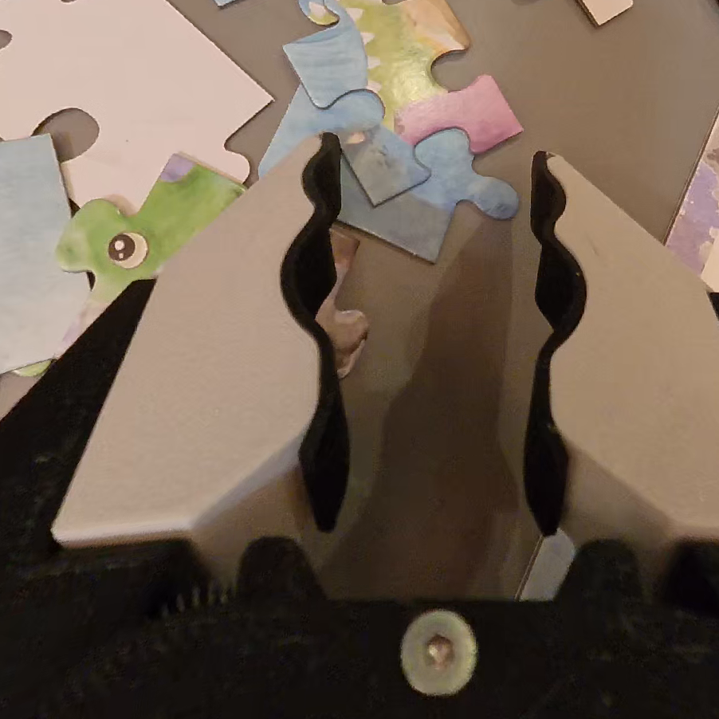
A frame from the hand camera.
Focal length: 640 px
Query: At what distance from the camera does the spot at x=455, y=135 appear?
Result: approximately 154 mm
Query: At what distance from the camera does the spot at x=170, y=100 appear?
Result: approximately 143 mm
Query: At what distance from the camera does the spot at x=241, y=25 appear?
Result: approximately 148 mm
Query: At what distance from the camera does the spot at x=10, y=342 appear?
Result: approximately 135 mm
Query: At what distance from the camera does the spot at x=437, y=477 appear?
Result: approximately 150 mm
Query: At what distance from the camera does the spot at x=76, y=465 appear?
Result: approximately 77 mm
